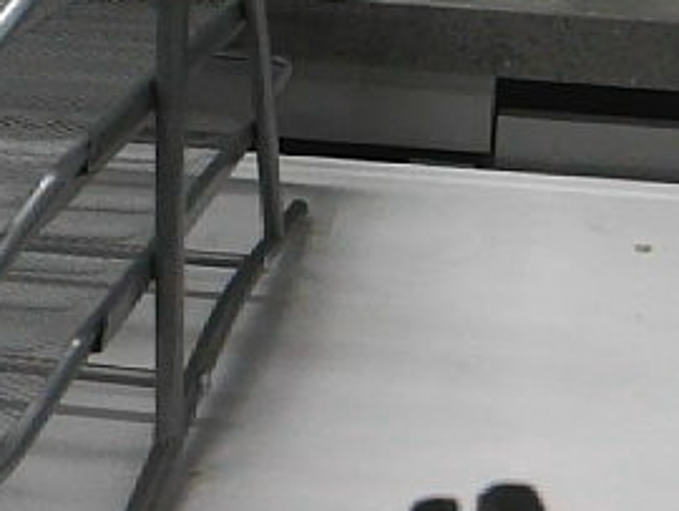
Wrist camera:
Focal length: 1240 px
Operator: what depth is point <529, 268> at
(in mm)
Robot: Approx. 584 millimetres.
Operator: What depth does the camera see point <257, 383> at (mm)?
Robot: Approx. 495 millimetres.
Operator: What's the distance from my viewpoint to point <96, 333> (mm)?
Robot: Approx. 383 millimetres.
Operator: What's the length of the vector from point <96, 333> to point <592, 474> (mm)?
Robot: Approx. 182 millimetres.
Operator: Please tell me the depth of point <634, 6> as seen from the camera. (in mm)
Robot: Approx. 656 millimetres.
Operator: Work out how far point <169, 237> is from point <257, 383>. (in mm)
Robot: Approx. 99 millimetres.
